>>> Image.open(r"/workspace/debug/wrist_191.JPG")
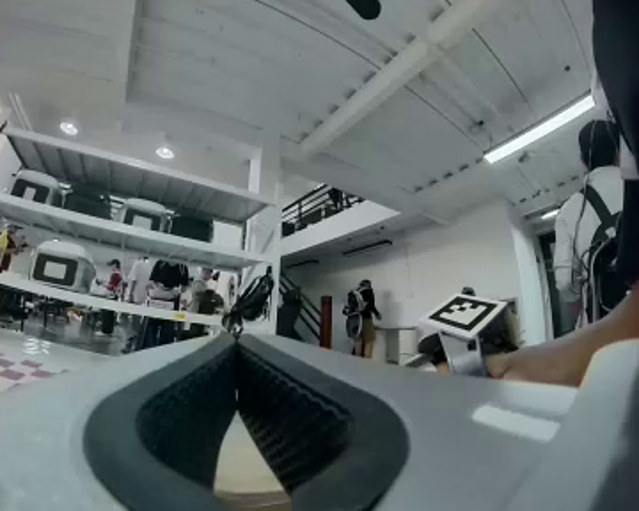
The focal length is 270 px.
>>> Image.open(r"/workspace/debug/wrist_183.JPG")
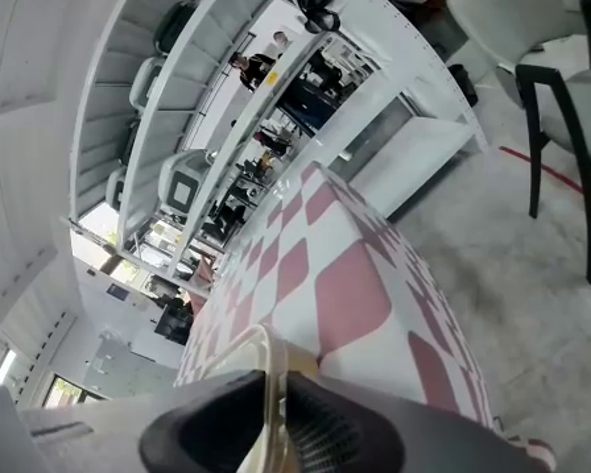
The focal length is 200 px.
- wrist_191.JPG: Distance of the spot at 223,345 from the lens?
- That's 98 millimetres.
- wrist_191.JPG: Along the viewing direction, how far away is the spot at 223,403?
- Approximately 98 millimetres.
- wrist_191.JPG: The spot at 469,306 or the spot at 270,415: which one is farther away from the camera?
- I'd go with the spot at 469,306.
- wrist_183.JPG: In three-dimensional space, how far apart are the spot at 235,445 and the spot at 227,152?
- Roughly 813 millimetres in a straight line.
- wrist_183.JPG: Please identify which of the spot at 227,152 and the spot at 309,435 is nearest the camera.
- The spot at 309,435, by the look of it.
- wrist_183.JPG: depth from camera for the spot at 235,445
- Close to 57 millimetres.
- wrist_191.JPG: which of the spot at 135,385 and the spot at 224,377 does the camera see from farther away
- That's the spot at 224,377.
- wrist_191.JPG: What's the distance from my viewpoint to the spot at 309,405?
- Roughly 77 millimetres from the viewpoint.
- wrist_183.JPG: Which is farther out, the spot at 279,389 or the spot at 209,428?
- The spot at 279,389 is the farther one.
